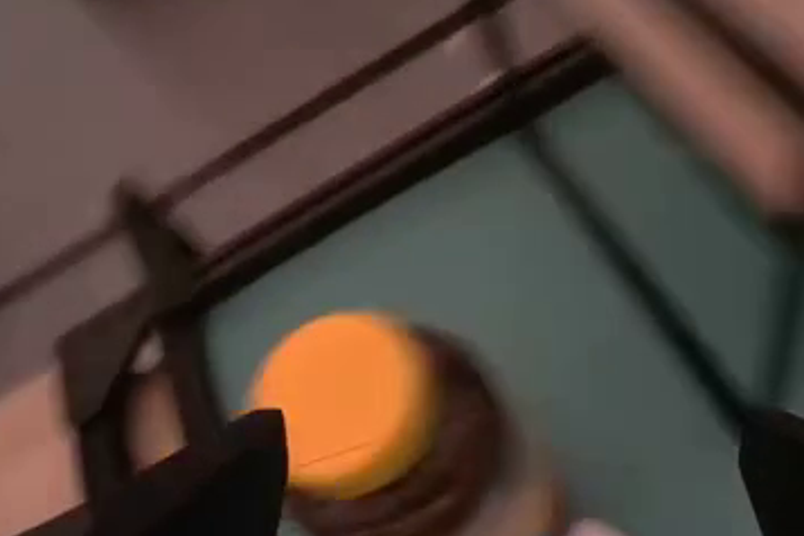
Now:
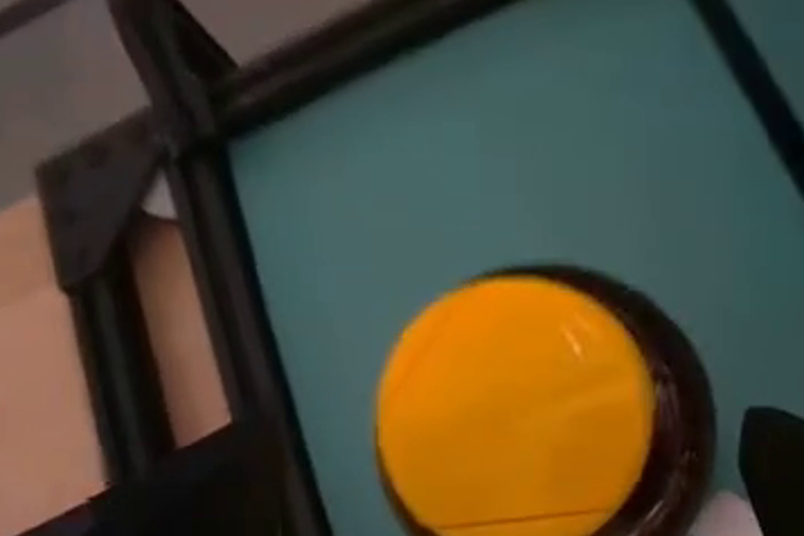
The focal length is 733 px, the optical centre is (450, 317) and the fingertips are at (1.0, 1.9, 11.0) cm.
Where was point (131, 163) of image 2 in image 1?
[124, 332]
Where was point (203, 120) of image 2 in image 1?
[180, 294]
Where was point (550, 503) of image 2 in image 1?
[362, 445]
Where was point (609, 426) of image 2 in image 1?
[398, 393]
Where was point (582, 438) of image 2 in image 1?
[382, 399]
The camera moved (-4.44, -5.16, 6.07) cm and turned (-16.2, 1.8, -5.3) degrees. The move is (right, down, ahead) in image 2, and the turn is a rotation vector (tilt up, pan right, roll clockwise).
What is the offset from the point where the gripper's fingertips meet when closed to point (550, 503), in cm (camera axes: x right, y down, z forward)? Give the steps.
In image 1: (362, 445)
Lens distortion: small
Corrected for the turn = (362, 445) rotated by (16.2, -1.8, 5.3) degrees = (337, 227)
Parallax in y = 227 − 503 = -276 px
Pixels from centre = 227 − 317 = -90 px
Depth = (focal length × move down − pixels from centre × move ahead) ÷ parallax = (733 × (-5.16) − (-90) × 6.07) ÷ (-276) = (-3782.28 − (-546.3)) ÷ (-276) = -3235.98 ÷ (-276) = 11.7 cm
Right of the camera = (x − centre x) × depth ÷ focal length = (550 − 450) × 11.7 ÷ 733 = 1.6 cm
Down from the camera = (y − centre y) × depth ÷ focal length = (503 − 317) × 11.7 ÷ 733 = 3.0 cm
Offset = (right, down, depth) − fingertips = (1.6, 3.0, 11.7) − (1.0, 1.9, 11.0) = (0.6, 1.1, 0.7) cm
Would closing now pinch that exact spot? maybe
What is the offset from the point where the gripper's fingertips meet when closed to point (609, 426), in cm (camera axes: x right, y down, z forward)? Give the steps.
In image 1: (398, 393)
Lens distortion: small
Corrected for the turn = (398, 393) rotated by (16.2, -1.8, 5.3) degrees = (377, 178)
Parallax in y = 178 − 426 = -248 px
Pixels from centre = 178 − 317 = -139 px
Depth = (focal length × move down − pixels from centre × move ahead) ÷ parallax = (733 × (-5.16) − (-139) × 6.07) ÷ (-248) = (-3782.28 − (-843.73)) ÷ (-248) = -2938.55 ÷ (-248) = 11.8 cm
Right of the camera = (x − centre x) × depth ÷ focal length = (609 − 450) × 11.8 ÷ 733 = 2.6 cm
Down from the camera = (y − centre y) × depth ÷ focal length = (426 − 317) × 11.8 ÷ 733 = 1.8 cm
Offset = (right, down, depth) − fingertips = (2.6, 1.8, 11.8) − (1.0, 1.9, 11.0) = (1.6, -0.1, 0.8) cm
Would closing now pinch that exact spot? maybe
